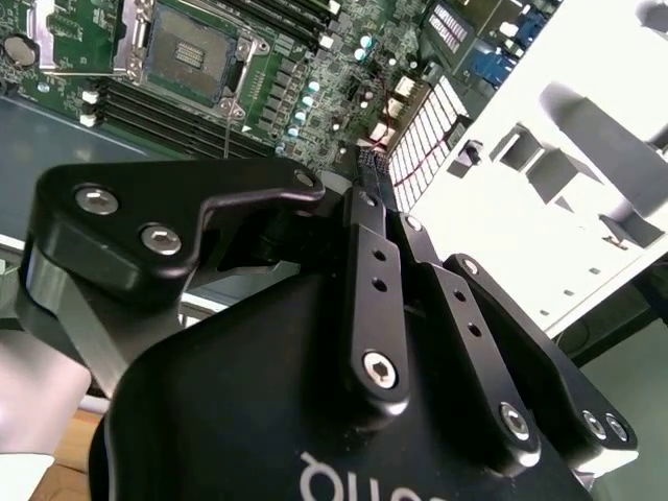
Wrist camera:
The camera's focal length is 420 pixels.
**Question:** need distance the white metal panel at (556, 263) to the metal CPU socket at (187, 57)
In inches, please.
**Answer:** Just about 17 inches.

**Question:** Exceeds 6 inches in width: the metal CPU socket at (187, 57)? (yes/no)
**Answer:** No.

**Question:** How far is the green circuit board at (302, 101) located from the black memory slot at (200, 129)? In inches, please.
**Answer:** My estimate is 3 inches.

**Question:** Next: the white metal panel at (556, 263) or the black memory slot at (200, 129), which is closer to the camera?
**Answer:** Looks like the black memory slot.

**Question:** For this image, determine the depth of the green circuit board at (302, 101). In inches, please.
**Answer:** 13 inches or so.

